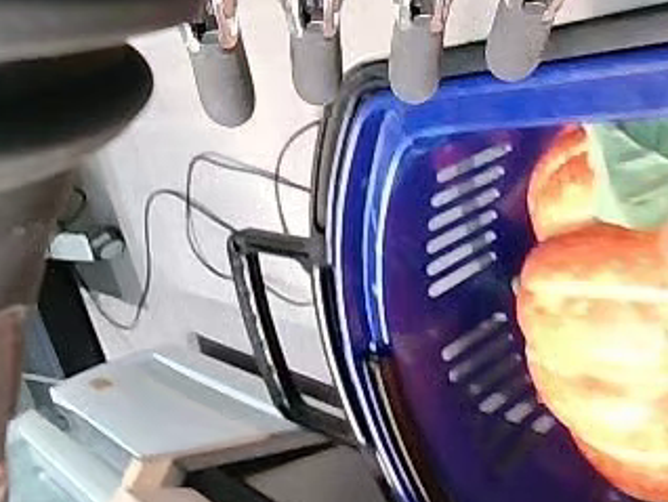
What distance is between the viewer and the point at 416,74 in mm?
187

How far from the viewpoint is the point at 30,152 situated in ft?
0.187

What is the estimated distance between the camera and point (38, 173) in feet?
0.195

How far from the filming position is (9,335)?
68 millimetres

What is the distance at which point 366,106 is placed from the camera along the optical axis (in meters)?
0.315

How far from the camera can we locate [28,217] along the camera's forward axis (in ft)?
0.204

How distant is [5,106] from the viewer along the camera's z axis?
2.16 inches

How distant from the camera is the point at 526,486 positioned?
0.442m

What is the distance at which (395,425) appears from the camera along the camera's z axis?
397mm
